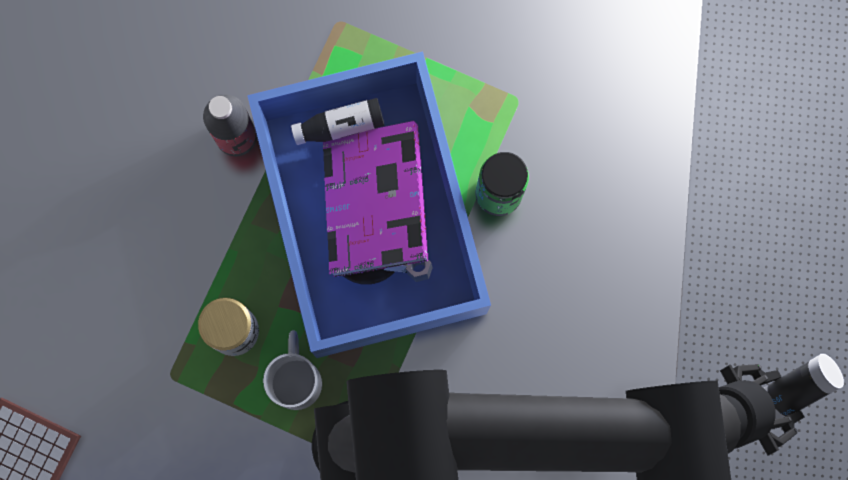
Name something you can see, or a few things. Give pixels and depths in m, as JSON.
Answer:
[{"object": "nut", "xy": [419, 275], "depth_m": 1.987}, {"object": "can", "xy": [228, 327], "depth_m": 1.967}]

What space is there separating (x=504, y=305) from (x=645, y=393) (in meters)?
0.63

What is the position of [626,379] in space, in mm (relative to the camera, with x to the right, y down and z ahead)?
(299, 206, 2070)

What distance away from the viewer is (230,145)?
2.05 meters

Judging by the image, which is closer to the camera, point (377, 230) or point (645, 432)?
point (645, 432)

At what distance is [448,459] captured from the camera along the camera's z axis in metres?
1.36

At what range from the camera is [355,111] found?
2020mm

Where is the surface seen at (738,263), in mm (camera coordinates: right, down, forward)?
(665, 50, 2963)

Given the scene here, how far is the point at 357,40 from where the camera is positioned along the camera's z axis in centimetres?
214.7

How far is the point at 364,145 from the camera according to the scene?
2.03m

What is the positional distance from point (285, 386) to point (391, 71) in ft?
1.60

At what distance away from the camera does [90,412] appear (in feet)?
6.75

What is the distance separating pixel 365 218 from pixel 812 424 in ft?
4.40

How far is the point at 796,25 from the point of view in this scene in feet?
9.99

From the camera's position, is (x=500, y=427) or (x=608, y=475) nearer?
(x=500, y=427)

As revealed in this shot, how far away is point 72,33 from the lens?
2148 mm

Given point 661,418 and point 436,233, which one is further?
point 436,233

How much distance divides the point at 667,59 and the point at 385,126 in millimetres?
445
